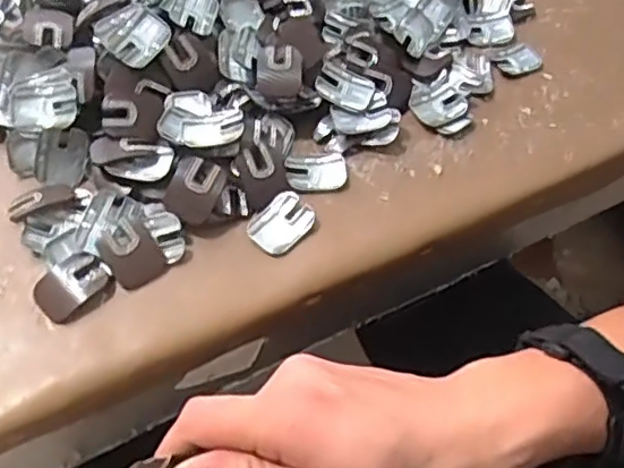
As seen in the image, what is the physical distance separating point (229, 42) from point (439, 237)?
0.197 m

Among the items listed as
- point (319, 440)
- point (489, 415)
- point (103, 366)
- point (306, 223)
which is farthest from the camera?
point (306, 223)

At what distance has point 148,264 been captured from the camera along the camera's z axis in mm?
400

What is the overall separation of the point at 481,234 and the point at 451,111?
0.298 ft

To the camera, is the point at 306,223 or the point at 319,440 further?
the point at 306,223

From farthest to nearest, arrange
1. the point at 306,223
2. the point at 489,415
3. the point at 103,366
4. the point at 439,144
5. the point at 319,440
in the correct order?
the point at 439,144 → the point at 306,223 → the point at 103,366 → the point at 489,415 → the point at 319,440

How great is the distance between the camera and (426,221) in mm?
436

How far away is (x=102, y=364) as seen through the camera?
14.85 inches

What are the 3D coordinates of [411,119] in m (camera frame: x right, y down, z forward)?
(0.071, -0.082, 0.475)

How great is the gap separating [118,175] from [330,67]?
0.164 metres

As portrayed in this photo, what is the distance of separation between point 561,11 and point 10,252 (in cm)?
46.9

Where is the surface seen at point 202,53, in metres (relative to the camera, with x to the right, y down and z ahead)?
(-0.074, -0.121, 0.446)

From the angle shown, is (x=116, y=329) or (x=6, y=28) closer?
(x=116, y=329)

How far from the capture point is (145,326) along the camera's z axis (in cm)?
38.6

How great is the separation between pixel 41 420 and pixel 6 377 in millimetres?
30

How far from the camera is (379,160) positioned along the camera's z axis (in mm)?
459

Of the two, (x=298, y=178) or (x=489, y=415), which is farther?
(x=298, y=178)

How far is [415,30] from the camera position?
19.77 inches

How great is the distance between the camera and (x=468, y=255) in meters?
0.486

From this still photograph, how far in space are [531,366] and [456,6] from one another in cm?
31.5

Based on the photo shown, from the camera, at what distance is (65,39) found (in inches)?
17.29

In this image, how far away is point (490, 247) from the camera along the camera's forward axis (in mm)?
496

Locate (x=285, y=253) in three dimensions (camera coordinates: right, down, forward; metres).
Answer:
(-0.016, 0.011, 0.418)
